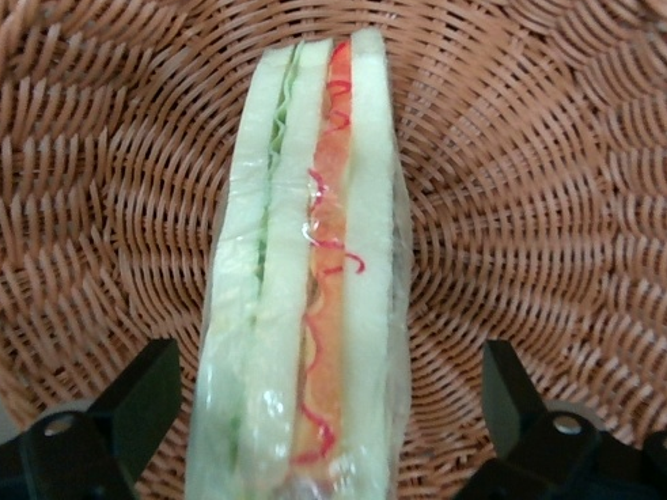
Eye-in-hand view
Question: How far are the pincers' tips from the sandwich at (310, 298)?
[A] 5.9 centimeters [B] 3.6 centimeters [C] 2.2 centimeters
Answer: B

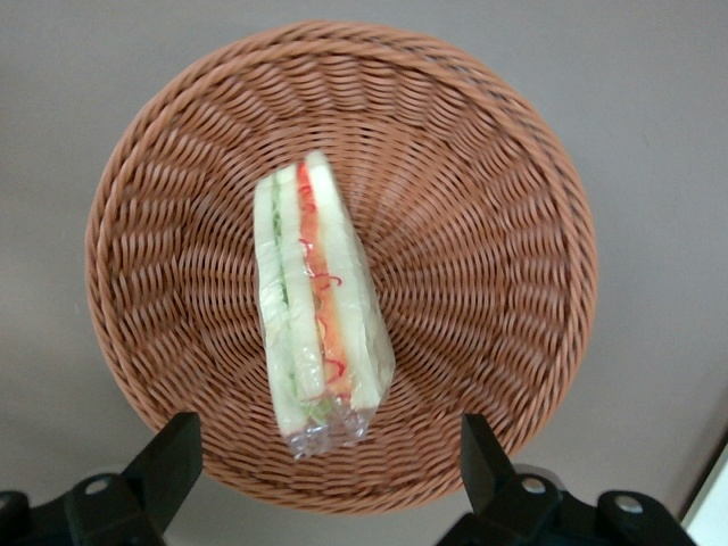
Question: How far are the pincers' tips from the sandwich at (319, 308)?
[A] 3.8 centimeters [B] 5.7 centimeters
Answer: B

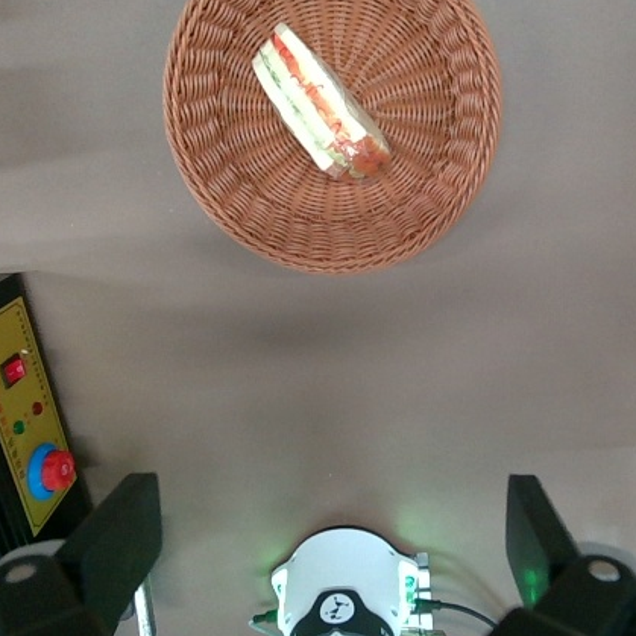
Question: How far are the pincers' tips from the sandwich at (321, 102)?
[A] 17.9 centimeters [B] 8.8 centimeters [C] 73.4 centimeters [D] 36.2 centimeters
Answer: D

